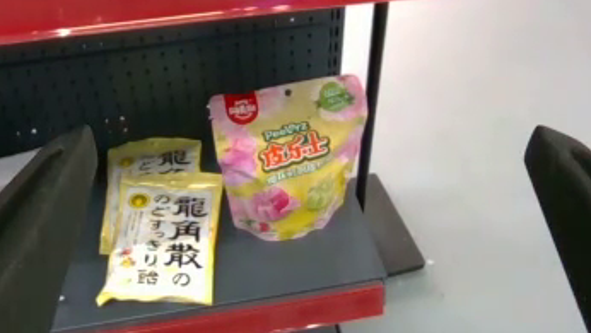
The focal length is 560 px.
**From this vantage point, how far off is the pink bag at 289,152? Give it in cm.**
about 65.6 cm

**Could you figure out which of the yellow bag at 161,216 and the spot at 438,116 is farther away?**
the spot at 438,116

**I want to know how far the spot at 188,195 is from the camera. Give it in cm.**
about 75.2 cm

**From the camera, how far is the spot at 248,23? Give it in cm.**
about 79.0 cm

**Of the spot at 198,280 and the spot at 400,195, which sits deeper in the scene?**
the spot at 400,195

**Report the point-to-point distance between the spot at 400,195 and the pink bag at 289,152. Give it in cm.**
about 98.8 cm

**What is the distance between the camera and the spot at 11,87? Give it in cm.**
about 75.9 cm

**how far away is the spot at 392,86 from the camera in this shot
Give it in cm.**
about 192.2 cm

